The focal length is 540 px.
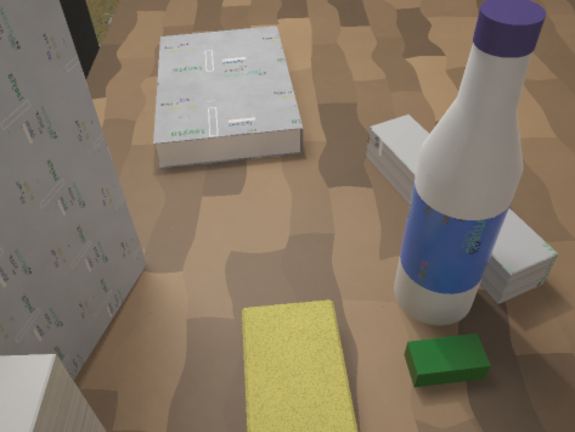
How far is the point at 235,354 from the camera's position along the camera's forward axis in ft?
1.289

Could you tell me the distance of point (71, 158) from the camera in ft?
1.067

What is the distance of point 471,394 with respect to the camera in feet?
1.209

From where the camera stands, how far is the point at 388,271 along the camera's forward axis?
0.441 meters

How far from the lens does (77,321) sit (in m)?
0.369

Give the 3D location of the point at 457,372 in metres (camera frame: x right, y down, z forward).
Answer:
(0.114, 0.105, 0.365)

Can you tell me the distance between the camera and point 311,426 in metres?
0.328

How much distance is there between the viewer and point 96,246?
0.373 metres

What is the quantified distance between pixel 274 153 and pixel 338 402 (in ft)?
0.909

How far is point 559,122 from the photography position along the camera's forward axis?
0.572 metres

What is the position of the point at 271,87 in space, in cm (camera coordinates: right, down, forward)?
(-1.7, -13.8, 57.4)

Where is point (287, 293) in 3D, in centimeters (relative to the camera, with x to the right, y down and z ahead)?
(0.0, 6.2, 42.9)

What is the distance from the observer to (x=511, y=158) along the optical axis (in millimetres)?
301
